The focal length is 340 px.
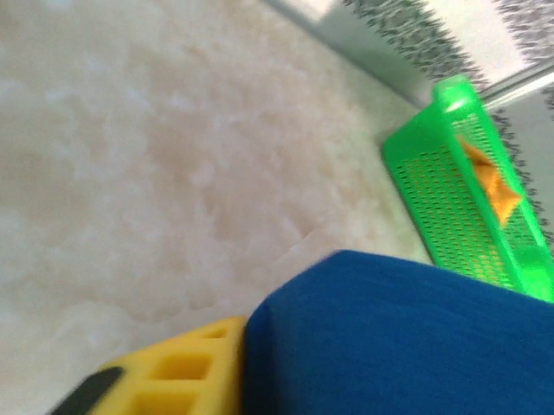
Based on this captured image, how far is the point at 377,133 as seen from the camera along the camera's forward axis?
1.548ft

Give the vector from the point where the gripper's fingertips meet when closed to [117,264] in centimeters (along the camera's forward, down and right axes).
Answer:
(9.0, -0.5, -8.4)

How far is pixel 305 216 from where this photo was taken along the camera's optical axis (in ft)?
1.01

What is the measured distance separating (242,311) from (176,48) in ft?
0.67

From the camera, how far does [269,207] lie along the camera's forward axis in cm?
27.9

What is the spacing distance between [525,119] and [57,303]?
2.656ft

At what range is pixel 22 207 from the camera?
162 mm

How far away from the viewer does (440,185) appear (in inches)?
15.87

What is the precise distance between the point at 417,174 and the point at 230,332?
0.40m

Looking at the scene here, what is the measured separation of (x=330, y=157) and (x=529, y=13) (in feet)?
1.41

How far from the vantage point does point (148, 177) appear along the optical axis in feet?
0.70

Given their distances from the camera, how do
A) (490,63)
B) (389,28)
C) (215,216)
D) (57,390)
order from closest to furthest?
1. (57,390)
2. (215,216)
3. (389,28)
4. (490,63)

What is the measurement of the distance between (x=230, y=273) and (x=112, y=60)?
0.16 metres

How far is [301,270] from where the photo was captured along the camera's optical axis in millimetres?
282

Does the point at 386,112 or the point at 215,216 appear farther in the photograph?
the point at 386,112

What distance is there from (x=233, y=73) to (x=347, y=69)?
232mm

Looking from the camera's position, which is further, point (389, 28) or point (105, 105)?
point (389, 28)

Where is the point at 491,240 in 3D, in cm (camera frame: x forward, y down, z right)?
(38.4, 3.5, 25.0)

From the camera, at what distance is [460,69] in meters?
0.62

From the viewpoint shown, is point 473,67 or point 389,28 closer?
point 389,28

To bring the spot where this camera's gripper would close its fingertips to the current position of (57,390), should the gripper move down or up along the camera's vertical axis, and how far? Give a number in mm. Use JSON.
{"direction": "down", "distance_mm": 46}

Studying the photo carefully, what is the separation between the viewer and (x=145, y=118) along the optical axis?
22.4 cm

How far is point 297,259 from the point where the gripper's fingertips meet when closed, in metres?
0.19

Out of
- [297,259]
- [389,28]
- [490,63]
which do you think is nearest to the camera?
[297,259]

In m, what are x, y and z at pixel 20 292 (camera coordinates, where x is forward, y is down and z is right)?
(0.152, 0.037, -0.113)

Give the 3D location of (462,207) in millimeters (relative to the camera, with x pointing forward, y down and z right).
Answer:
(395, -3, 224)

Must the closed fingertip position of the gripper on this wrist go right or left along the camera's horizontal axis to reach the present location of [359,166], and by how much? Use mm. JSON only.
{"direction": "right", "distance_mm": 105}
